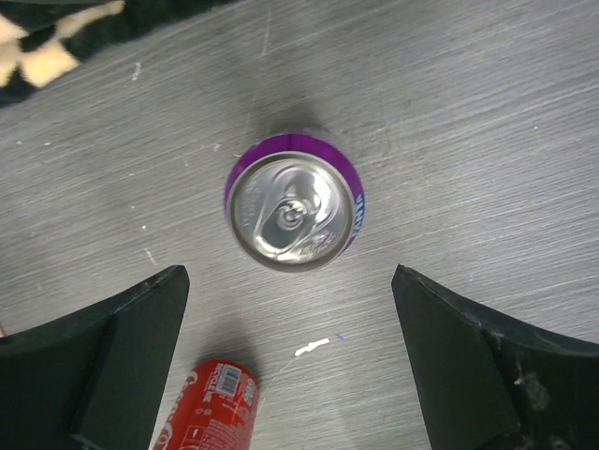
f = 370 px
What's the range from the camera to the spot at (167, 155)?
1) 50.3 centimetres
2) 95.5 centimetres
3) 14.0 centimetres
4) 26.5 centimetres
4) 26.5 centimetres
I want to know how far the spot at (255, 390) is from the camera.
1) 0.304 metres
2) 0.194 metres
1) 0.304 metres
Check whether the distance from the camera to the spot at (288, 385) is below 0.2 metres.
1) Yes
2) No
2) No
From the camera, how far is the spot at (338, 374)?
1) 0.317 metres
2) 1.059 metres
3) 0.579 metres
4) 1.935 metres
1) 0.317 metres
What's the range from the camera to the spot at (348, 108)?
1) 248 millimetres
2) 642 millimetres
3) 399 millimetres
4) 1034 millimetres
1) 248 millimetres
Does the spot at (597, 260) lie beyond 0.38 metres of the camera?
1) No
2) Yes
1) No
